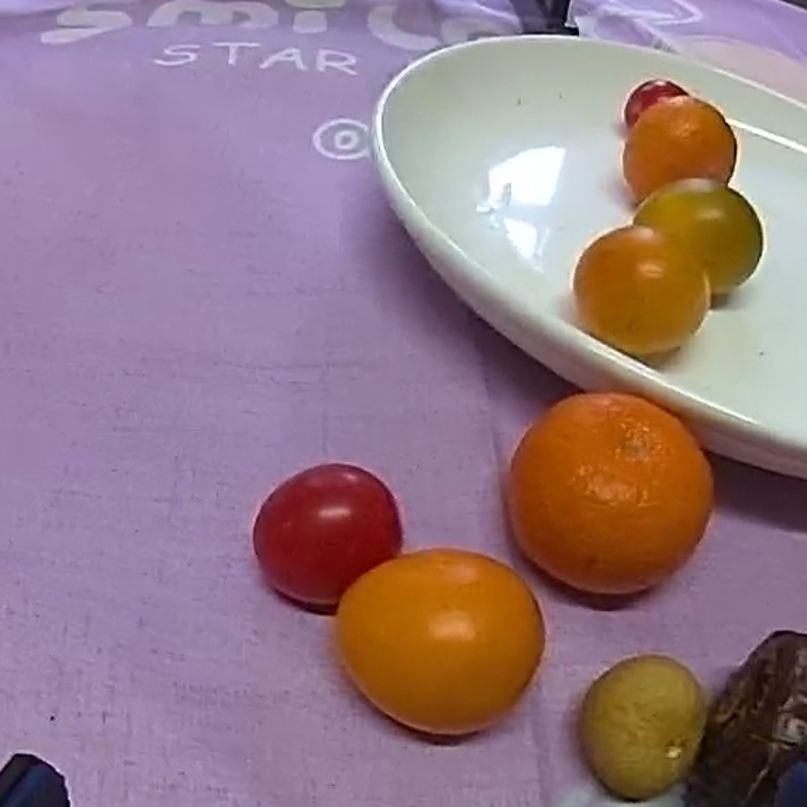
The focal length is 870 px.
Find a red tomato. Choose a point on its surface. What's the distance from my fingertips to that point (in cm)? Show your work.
Where the fingertips would meet: pixel (417, 750), depth ≈ 13.1 cm
Red tomato: pixel (327, 528), depth ≈ 17.0 cm
Ahead = object depth - fingertip depth = 17.0 - 13.1 = 3.9 cm
Right of the fingertips ≈ -1.8 cm
Down from the fingertips ≈ -3.4 cm
Total distance = √(ahead² + right² + down²) = √(3.9² + (-1.8)² + (-3.4)²) = 5.5 cm
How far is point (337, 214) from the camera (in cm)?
27.2
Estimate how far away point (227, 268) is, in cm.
24.8
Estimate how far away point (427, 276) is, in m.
0.26
